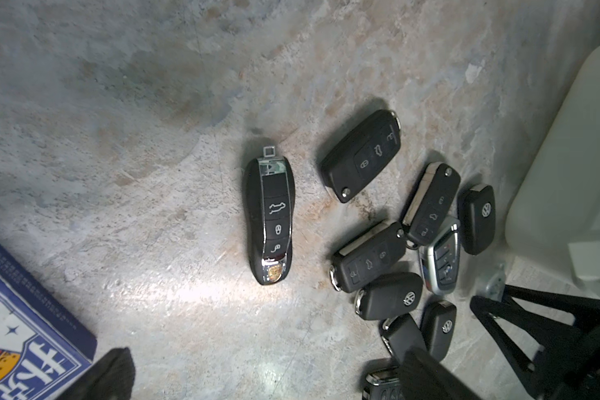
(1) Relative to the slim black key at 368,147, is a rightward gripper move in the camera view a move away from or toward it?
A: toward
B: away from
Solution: A
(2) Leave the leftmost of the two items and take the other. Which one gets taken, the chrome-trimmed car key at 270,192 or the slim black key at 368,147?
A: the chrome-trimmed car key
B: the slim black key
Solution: B
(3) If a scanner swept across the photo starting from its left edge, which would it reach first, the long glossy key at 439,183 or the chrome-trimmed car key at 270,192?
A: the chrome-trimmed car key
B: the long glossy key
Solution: A
